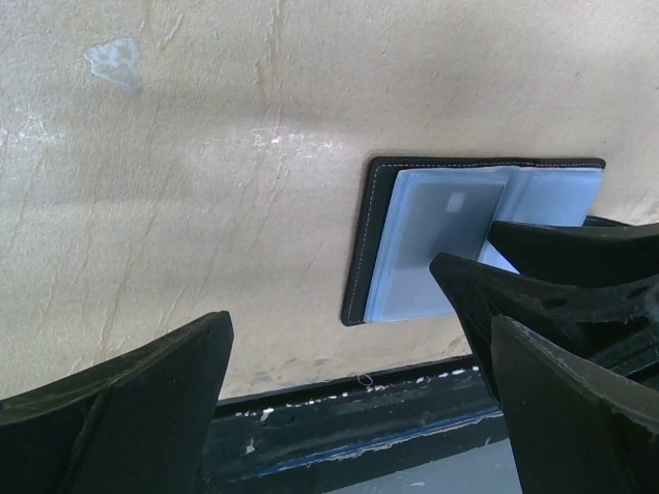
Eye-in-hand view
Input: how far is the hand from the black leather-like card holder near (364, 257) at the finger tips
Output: About 8 cm.
